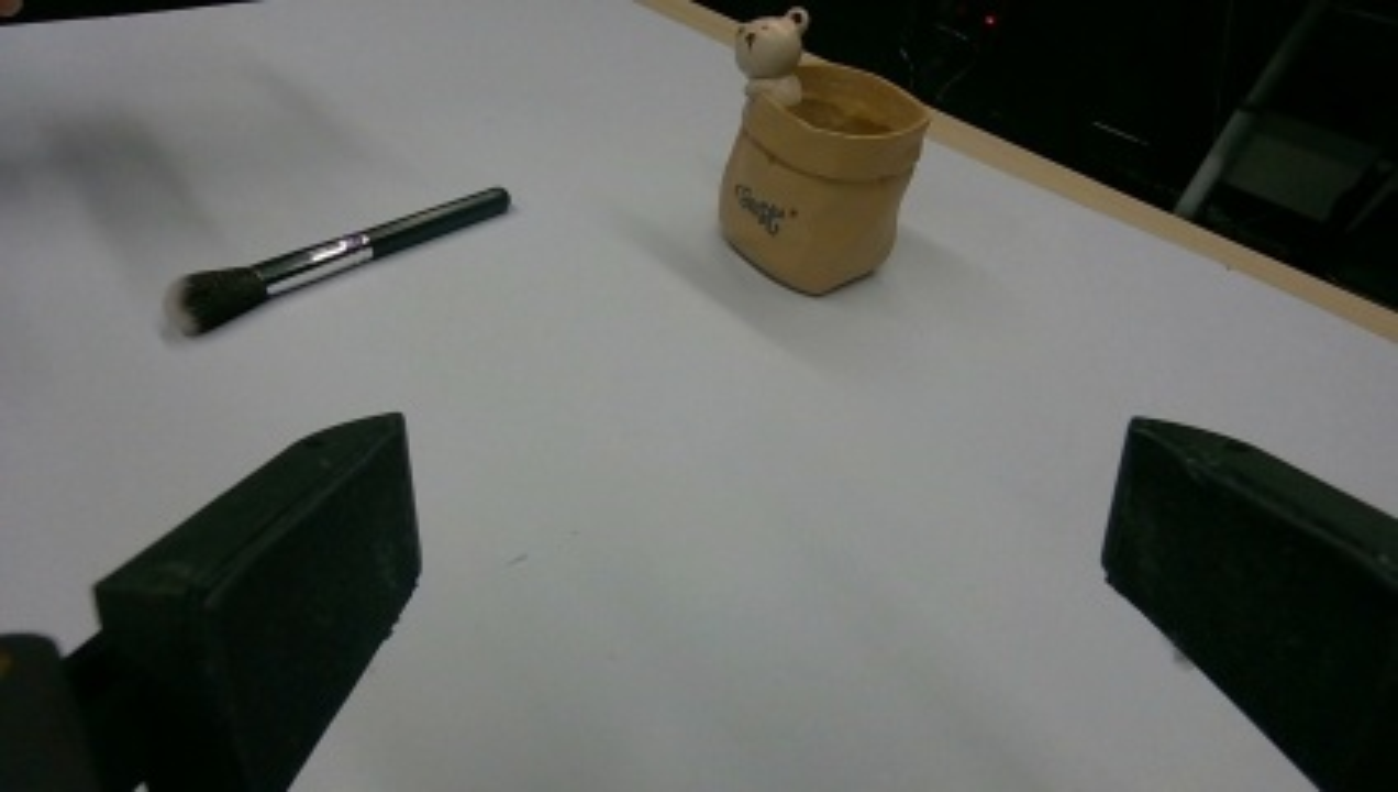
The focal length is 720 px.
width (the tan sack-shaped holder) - 7.4 centimeters
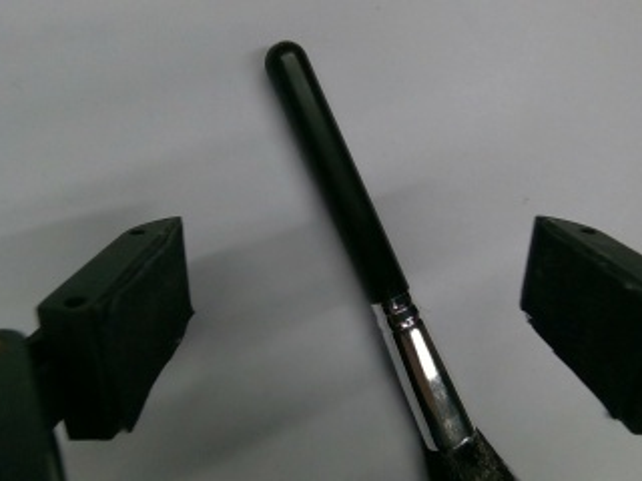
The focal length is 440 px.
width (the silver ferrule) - 1.2 centimeters
